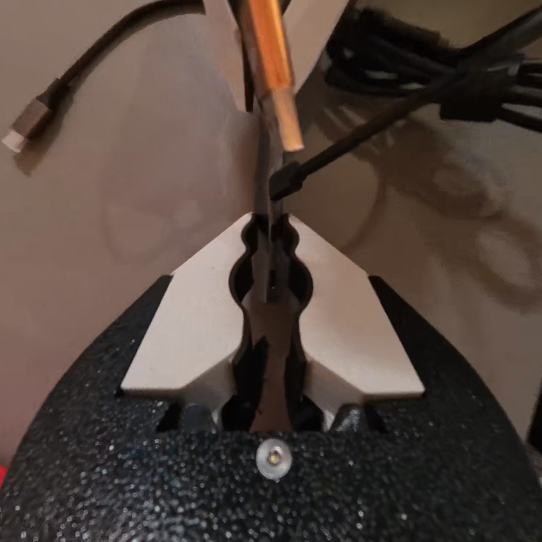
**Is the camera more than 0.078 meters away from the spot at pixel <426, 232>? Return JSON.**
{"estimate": true}

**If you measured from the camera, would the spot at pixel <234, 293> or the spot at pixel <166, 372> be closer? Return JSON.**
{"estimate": "spot at pixel <166, 372>"}

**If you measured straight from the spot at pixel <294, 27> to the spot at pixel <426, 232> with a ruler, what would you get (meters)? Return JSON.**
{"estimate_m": 0.122}

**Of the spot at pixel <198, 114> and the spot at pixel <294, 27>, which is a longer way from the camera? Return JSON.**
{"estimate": "spot at pixel <198, 114>"}

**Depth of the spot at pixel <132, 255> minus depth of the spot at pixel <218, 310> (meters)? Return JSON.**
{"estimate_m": 0.084}

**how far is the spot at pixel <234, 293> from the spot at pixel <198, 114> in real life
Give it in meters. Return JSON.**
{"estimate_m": 0.119}

